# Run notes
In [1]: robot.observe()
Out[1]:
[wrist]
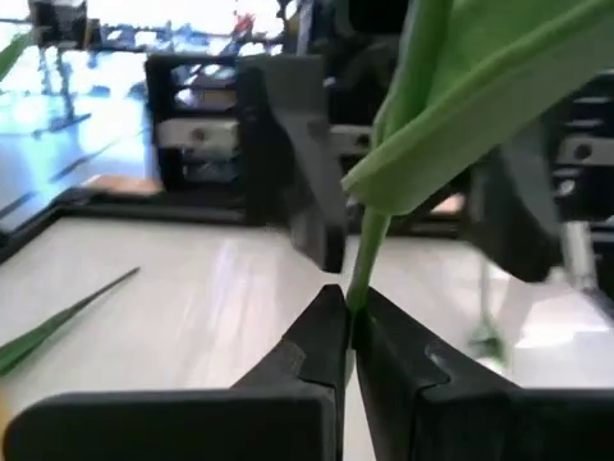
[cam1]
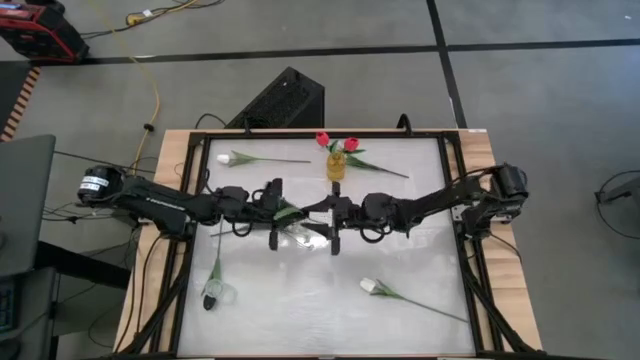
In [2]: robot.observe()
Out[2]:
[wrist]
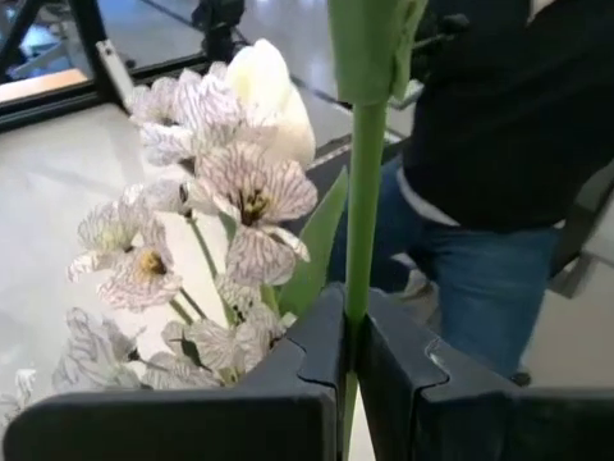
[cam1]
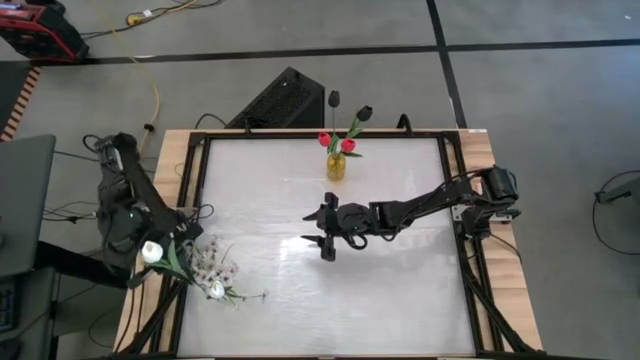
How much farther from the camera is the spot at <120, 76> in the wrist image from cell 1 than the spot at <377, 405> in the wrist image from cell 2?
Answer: 3.70 m.
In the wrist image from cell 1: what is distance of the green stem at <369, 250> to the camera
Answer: ~0.09 m.
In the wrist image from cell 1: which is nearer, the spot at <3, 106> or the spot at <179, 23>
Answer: The spot at <179, 23>.
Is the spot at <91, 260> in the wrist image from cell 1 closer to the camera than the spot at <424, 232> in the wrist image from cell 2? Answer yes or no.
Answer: Yes.
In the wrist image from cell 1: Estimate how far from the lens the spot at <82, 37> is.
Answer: ~3.47 m.
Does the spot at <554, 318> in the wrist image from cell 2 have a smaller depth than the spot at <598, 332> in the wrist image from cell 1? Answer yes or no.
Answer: No.
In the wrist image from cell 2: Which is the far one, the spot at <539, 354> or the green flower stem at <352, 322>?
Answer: The spot at <539, 354>.
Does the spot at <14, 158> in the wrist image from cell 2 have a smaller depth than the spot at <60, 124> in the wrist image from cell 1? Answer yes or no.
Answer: Yes.
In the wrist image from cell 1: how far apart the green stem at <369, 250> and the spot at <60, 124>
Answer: ~4.58 m.
